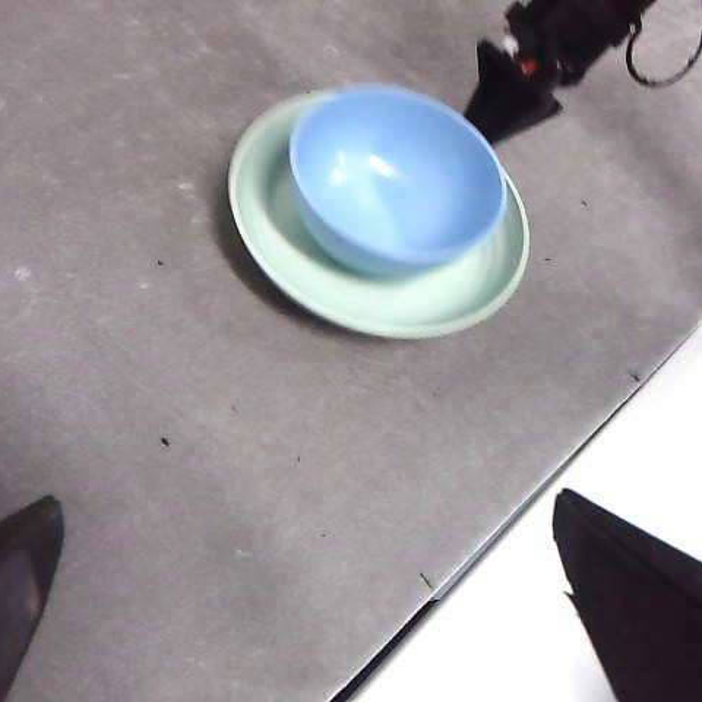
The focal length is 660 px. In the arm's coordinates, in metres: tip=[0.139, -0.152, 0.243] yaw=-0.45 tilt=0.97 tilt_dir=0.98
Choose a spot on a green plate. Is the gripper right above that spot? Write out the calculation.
Green plate: at (411, 304)
Where the gripper would land: (221, 690)
Gap right in the picture: about 0.109 m
Gap up in the picture: about 0.229 m
Picture right, in the arm's axes = (cos(yaw), sin(yaw)) = (cos(-0.45), sin(-0.45)) = (0.900, -0.435)
Picture up, in the arm's axes = (-sin(yaw), cos(yaw)) = (0.435, 0.900)
Move = gap right * picture right + gap up * picture up = 0.109 * (0.900, -0.435) + 0.229 * (0.435, 0.900) = (0.198, 0.159) m
Goal = tip + move = (0.139, -0.152) + (0.198, 0.159) = (0.337, 0.007) m
Length of the move = sqrt(0.198^2 + 0.159^2) = 0.254 m
Lined up (within 0.02 m)? 0.254 >= 0.02, so no
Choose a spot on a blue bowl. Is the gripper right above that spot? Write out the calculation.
Blue bowl: at (395, 174)
Where the gripper would land: (221, 690)
Gap right in the picture: about 0.098 m
Gap up in the picture: about 0.327 m
Picture right, in the arm's axes = (cos(yaw), sin(yaw)) = (cos(-0.45), sin(-0.45)) = (0.900, -0.435)
Picture up, in the arm's axes = (-sin(yaw), cos(yaw)) = (0.435, 0.900)
Move = gap right * picture right + gap up * picture up = 0.098 * (0.900, -0.435) + 0.327 * (0.435, 0.900) = (0.230, 0.252) m
Goal = tip + move = (0.139, -0.152) + (0.230, 0.252) = (0.369, 0.100) m
Length of the move = sqrt(0.230^2 + 0.252^2) = 0.341 m
Lined up (within 0.02 m)? 0.341 >= 0.02, so no
